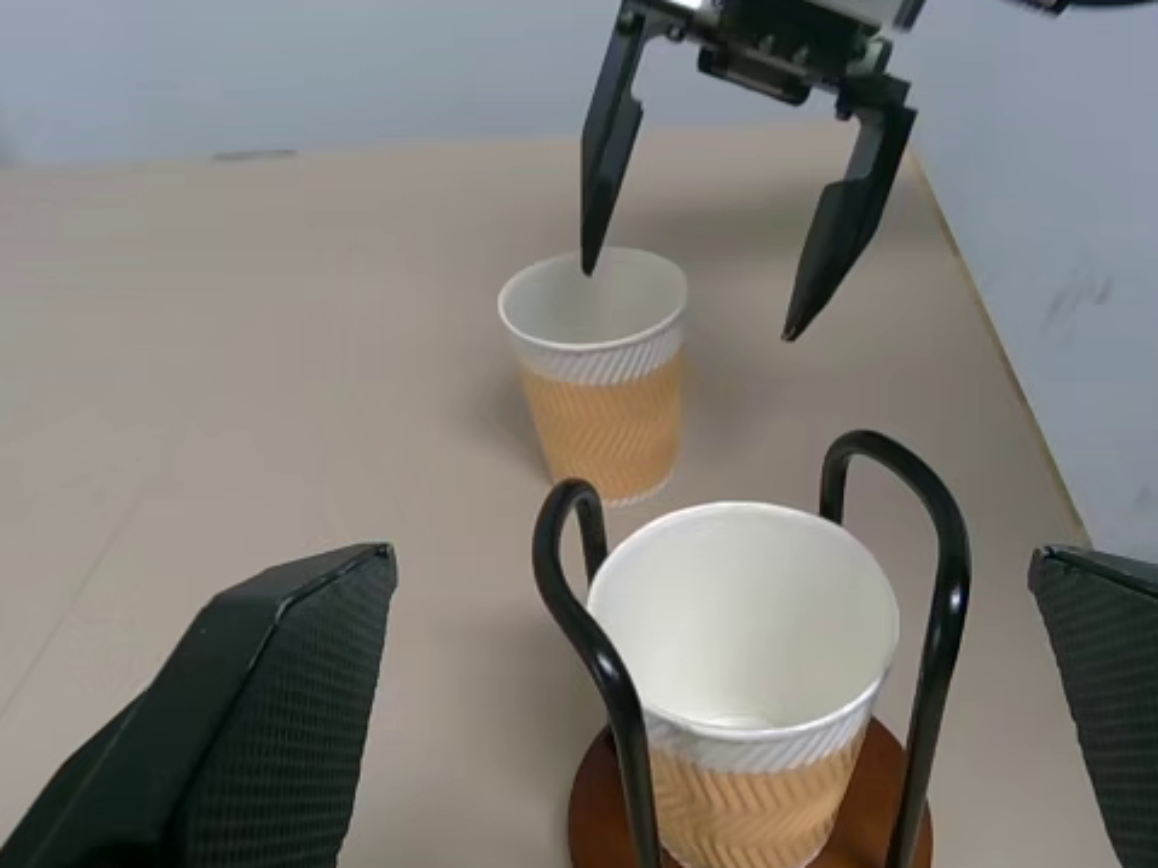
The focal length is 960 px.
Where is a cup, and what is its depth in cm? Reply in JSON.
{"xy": [608, 438], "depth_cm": 35.3}
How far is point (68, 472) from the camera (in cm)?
42.6
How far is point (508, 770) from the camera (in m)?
0.289
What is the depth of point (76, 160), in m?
0.816
